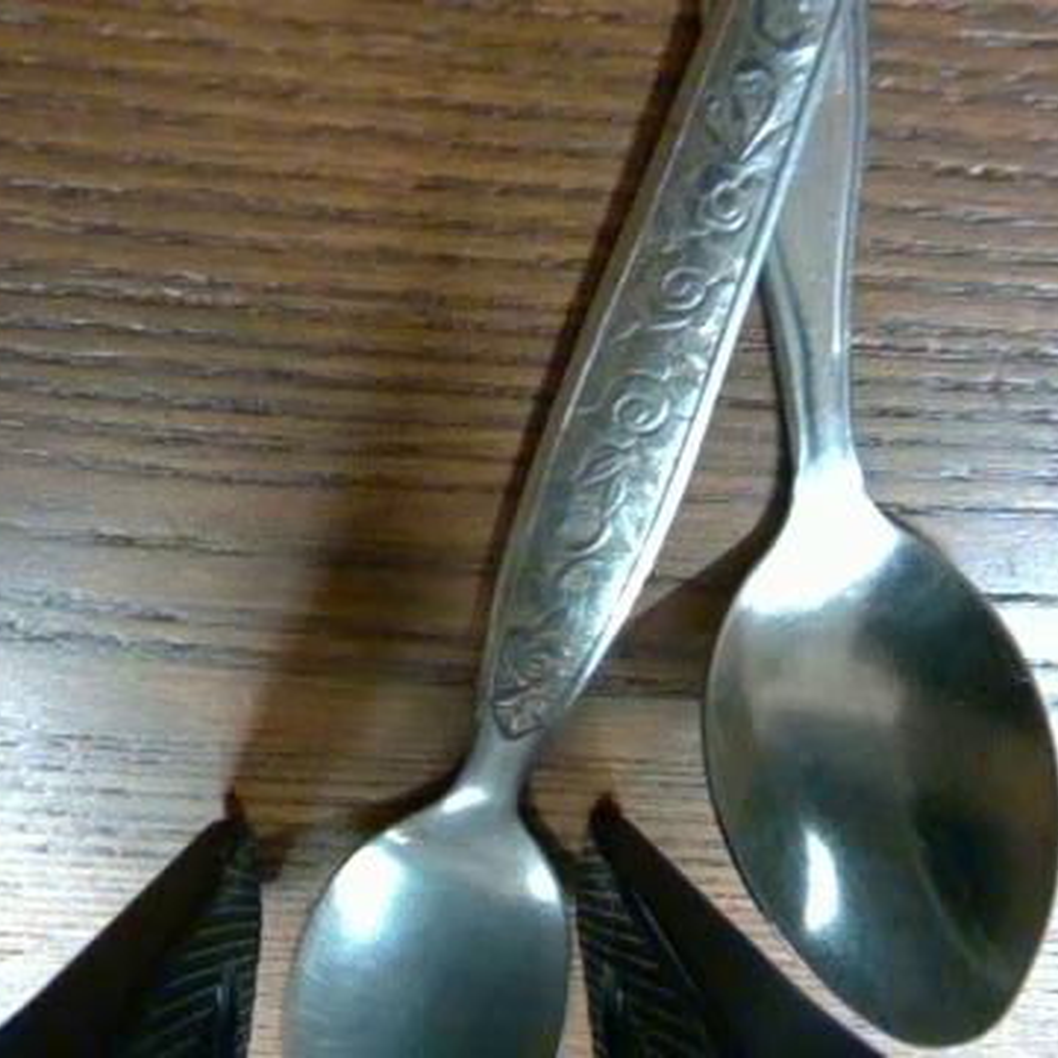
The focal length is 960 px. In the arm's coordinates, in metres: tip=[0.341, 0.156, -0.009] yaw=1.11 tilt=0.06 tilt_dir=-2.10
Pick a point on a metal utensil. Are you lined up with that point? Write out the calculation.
Metal utensil: pixel (433, 950)
Spot straight below the gripper: (415, 868)
Gap right in the picture ≈ 0.002 m
Gap up in the picture ≈ -0.008 m
Picture right, in the arm's axes = (cos(yaw), sin(yaw)) = (cos(1.11), sin(1.11)) = (0.445, 0.896)
Picture up, in the arm's axes = (-sin(yaw), cos(yaw)) = (-0.896, 0.445)
Move = gap right · picture right + gap up · picture up = 0.002 · (0.445, 0.896) + (-0.008) · (-0.896, 0.445) = (0.008, -0.002) m
New position = tip + move = (0.341, 0.156) + (0.008, -0.002) = (0.349, 0.154) m
Length of the move = √(0.008² + (-0.002)²) = 0.008 m
Lined up (within 0.02 m)? 0.008 < 0.02, so yes
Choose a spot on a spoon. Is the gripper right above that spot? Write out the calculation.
Spoon: pixel (877, 724)
Spot straight below the gripper: (415, 868)
Gap right in the picture ≈ 0.039 m
Gap up in the picture ≈ 0.024 m
Picture right, in the arm's axes = (cos(yaw), sin(yaw)) = (cos(1.11), sin(1.11)) = (0.445, 0.896)
Picture up, in the arm's axes = (-sin(yaw), cos(yaw)) = (-0.896, 0.445)
Move = gap right · picture right + gap up · picture up = 0.039 · (0.445, 0.896) + 0.024 · (-0.896, 0.445) = (-0.004, 0.046) m
New position = tip + move = (0.341, 0.156) + (-0.004, 0.046) = (0.337, 0.202) m
Length of the move = √((-0.004)² + 0.046²) = 0.046 m
Lined up (within 0.02 m)? 0.046 ≥ 0.02, so no
